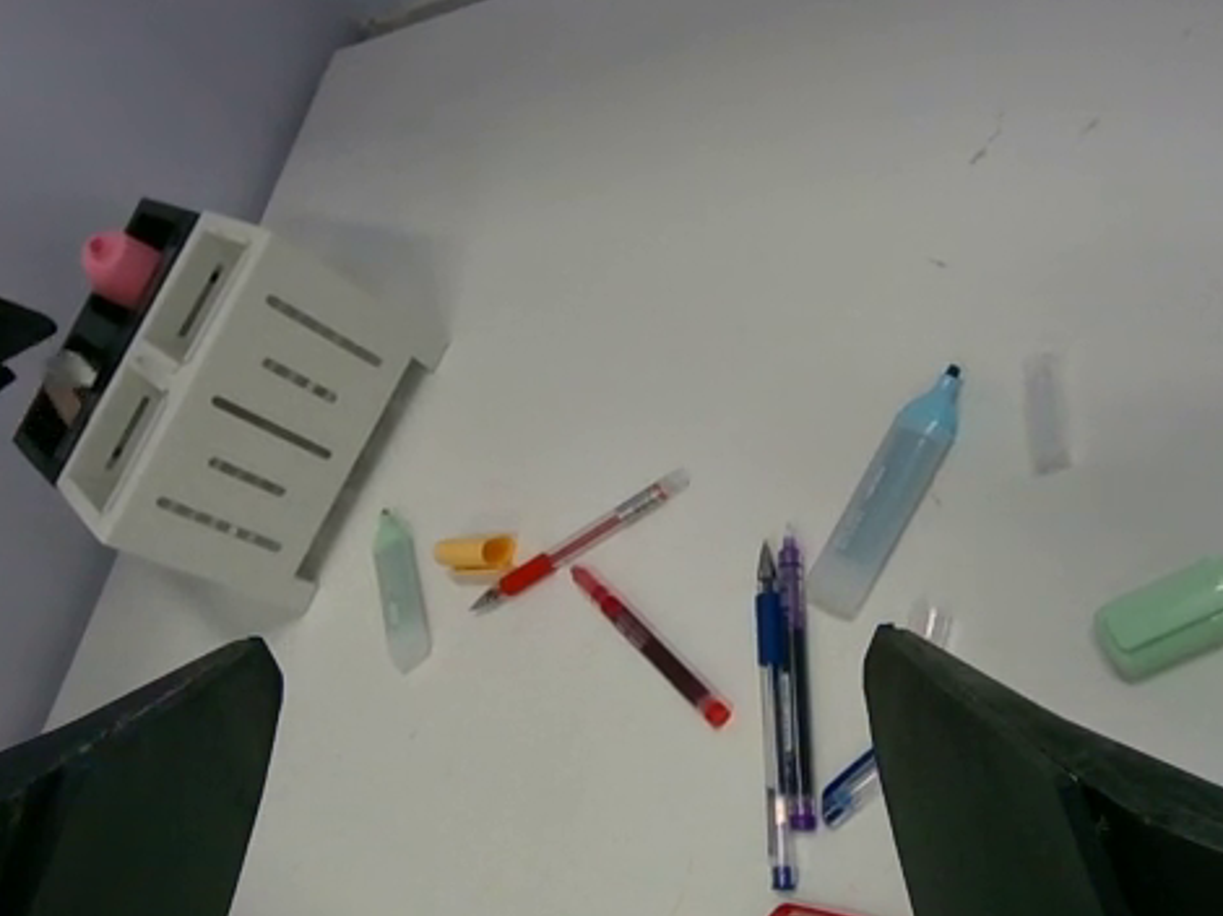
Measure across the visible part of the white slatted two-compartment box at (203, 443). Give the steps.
True size ≈ 18.3 cm
Endpoints: (146, 555), (302, 252)
Size in the image = √((302 - 146)² + (555 - 252)²) = 341 px
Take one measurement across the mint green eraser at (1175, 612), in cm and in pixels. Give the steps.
True size ≈ 2.4 cm
Endpoints: (1162, 579), (1193, 653)
Size in the image = √((1193 - 1162)² + (653 - 579)²) = 80 px
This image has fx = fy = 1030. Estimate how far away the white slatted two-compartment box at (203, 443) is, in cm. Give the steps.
Distance from the camera = focal length · true size / size in the image = 1030 · 18.3 / 341 = 55.3 cm
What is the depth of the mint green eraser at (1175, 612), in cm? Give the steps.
Distance from the camera = focal length · true size / size in the image = 1030 · 2.4 / 80 = 30.9 cm
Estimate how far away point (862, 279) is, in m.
0.44
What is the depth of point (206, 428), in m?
0.55
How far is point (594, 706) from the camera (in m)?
0.45
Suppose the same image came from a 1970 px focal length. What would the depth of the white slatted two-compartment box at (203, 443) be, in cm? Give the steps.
Distance from the camera = focal length · true size / size in the image = 1970 · 18.3 / 341 = 105.7 cm
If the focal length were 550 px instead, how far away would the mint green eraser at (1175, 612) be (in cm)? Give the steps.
Distance from the camera = focal length · true size / size in the image = 550 · 2.4 / 80 = 16.5 cm
